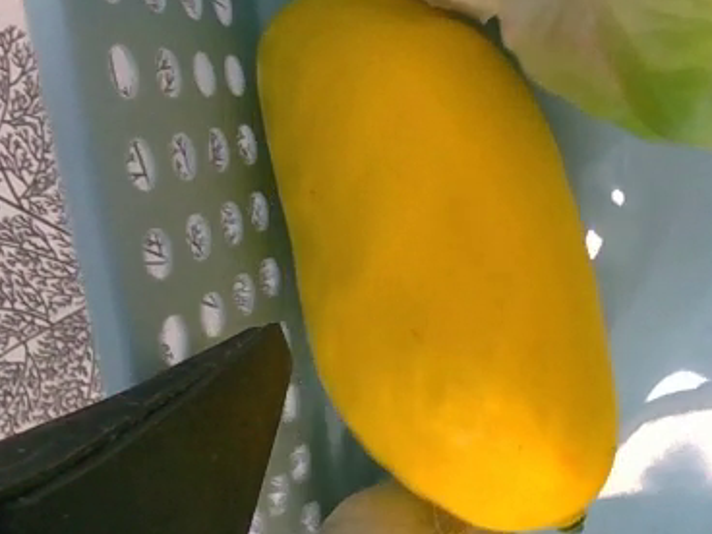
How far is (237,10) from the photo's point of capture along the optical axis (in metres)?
0.191

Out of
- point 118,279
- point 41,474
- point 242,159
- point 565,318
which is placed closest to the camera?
point 41,474

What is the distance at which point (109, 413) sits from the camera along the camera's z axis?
4.36 inches

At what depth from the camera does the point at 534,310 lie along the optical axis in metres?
0.157

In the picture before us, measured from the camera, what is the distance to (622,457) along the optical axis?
0.692 feet

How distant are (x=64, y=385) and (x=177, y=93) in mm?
104

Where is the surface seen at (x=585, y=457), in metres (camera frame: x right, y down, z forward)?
(0.046, 0.039, 0.163)

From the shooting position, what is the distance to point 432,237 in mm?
156

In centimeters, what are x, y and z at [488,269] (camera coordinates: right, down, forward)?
(2.5, 0.1, 15.6)

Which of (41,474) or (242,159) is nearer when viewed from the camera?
(41,474)

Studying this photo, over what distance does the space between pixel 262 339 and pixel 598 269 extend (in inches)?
3.77

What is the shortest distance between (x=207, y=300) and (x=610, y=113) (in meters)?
0.083

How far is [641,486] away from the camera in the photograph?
0.694ft

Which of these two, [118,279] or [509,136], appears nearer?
[118,279]

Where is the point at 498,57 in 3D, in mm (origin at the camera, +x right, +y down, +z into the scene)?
(30, -44, 171)

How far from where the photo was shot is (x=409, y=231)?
157 millimetres

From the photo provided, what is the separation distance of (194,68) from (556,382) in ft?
0.303

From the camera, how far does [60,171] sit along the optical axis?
5.35 inches

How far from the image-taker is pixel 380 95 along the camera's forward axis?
16.1 centimetres

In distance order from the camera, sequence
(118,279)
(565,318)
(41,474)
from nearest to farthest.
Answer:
(41,474) → (118,279) → (565,318)

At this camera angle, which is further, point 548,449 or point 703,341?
point 703,341

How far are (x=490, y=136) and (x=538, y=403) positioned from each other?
0.173 ft

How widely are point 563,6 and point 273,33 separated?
2.62 inches
